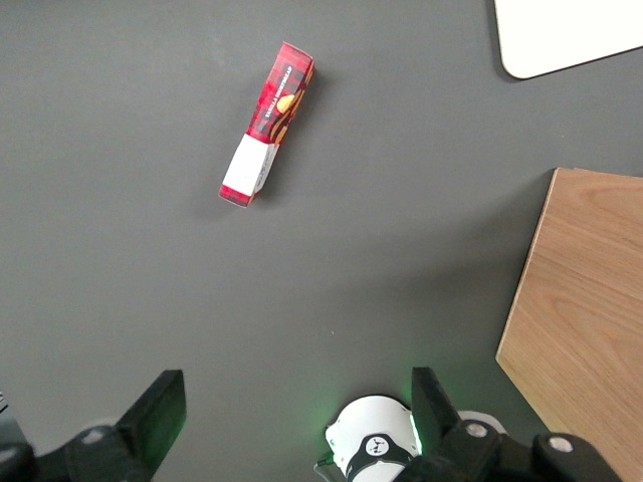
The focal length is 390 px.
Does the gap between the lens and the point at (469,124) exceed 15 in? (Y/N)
Y.

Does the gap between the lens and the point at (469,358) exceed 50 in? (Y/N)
N.

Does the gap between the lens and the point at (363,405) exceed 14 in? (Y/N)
Y.

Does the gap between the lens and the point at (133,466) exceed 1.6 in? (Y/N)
Y.

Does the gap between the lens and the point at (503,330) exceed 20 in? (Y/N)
Y.

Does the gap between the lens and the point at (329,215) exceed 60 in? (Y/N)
N.

